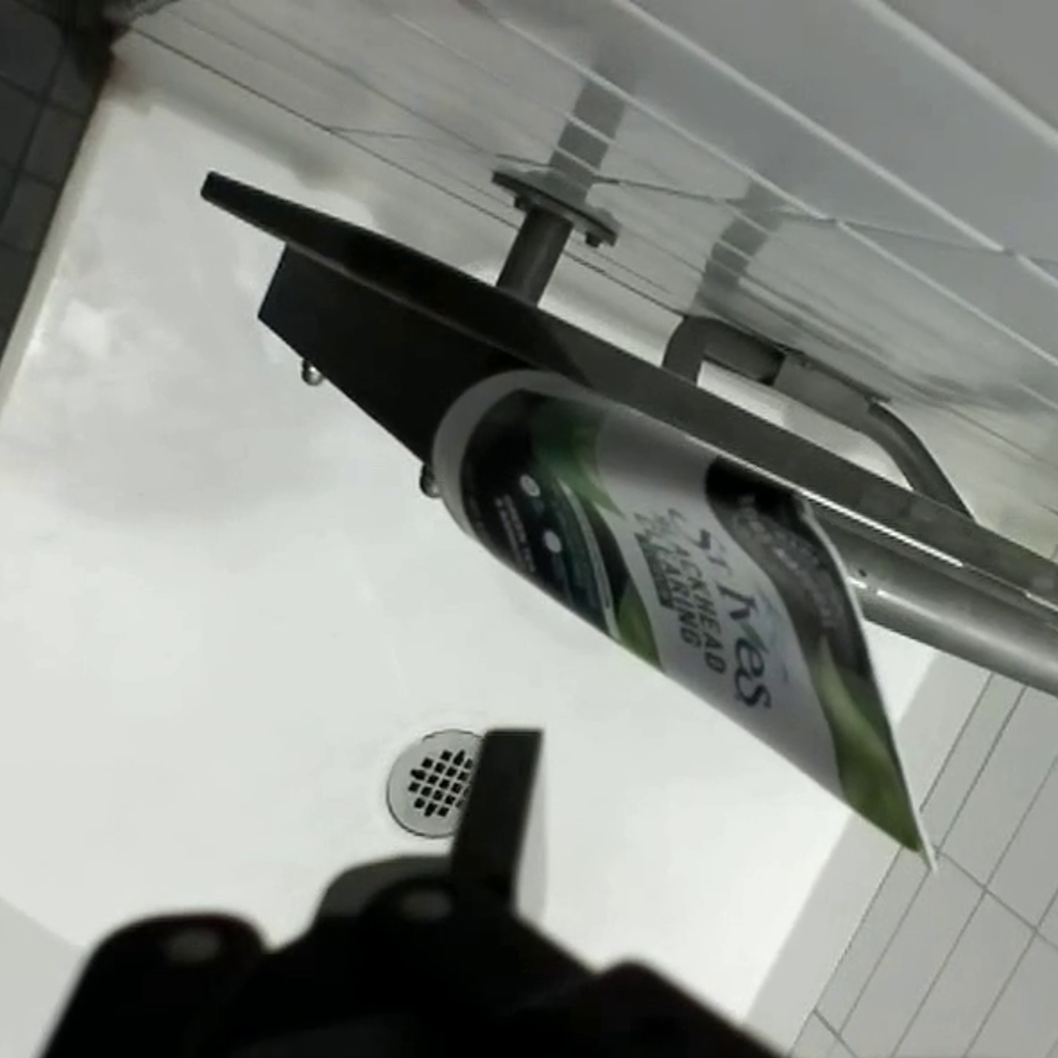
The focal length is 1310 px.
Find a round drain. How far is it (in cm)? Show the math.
Pixel: (432, 772)
Edges: (414, 832), (444, 731)
Span in the image = sqrt((444 - 414)^2 + (832 - 731)^2) = 105 px
Physical span ≈ 10.8 cm
Depth = focal length * physical span / span in the image = 1310 * 10.8 / 105 = 134.7 cm
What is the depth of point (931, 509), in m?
0.400
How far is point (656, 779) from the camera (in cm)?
141.8
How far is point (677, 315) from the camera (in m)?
1.060
